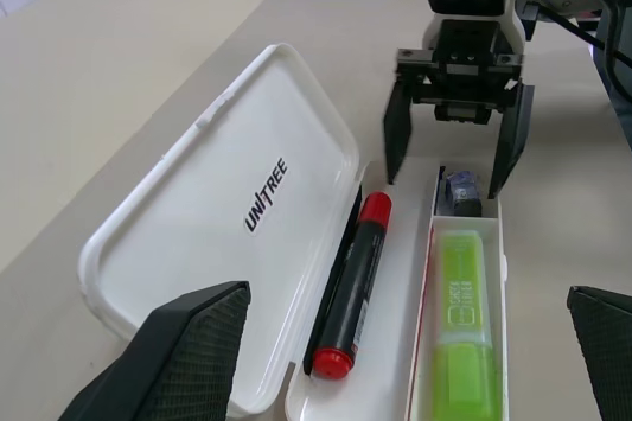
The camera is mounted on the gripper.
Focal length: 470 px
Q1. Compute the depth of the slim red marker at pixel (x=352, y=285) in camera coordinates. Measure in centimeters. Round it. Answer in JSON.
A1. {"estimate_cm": 22}

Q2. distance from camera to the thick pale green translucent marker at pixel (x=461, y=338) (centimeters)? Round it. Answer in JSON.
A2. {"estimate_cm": 21}

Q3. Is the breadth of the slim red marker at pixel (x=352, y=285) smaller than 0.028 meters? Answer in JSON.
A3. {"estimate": true}

